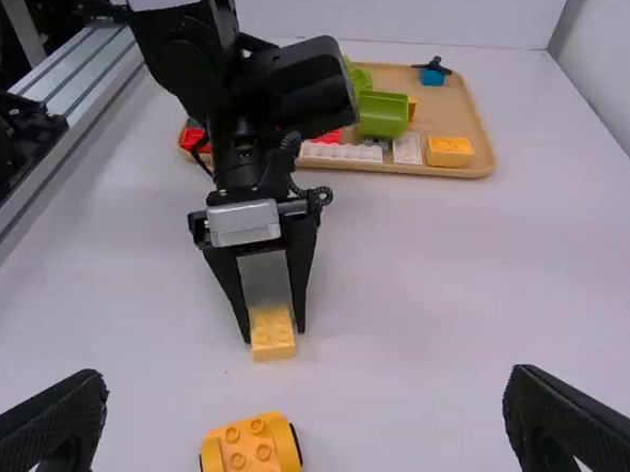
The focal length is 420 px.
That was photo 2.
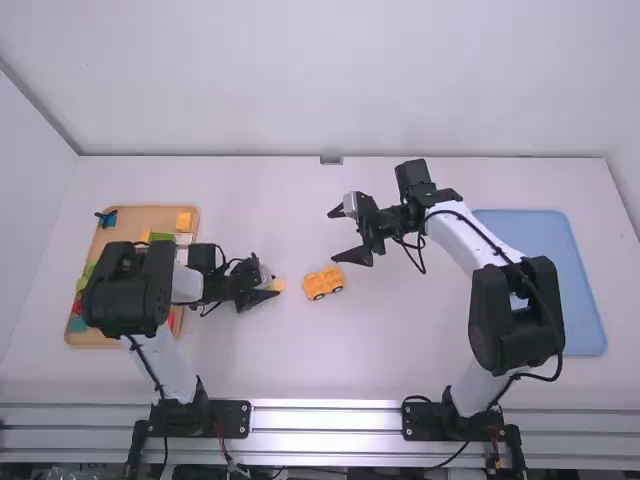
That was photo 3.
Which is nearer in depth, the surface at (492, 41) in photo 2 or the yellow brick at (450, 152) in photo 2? The yellow brick at (450, 152) in photo 2.
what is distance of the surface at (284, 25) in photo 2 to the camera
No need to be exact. Around 750 millimeters.
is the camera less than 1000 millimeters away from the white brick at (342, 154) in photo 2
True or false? True.
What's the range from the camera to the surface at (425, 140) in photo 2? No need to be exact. Around 532 millimeters.
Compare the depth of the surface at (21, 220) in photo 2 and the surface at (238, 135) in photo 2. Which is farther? The surface at (21, 220) in photo 2.
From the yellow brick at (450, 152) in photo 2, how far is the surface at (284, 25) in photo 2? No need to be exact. Around 446 millimeters.
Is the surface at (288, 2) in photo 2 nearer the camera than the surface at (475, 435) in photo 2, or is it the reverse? The surface at (475, 435) in photo 2.
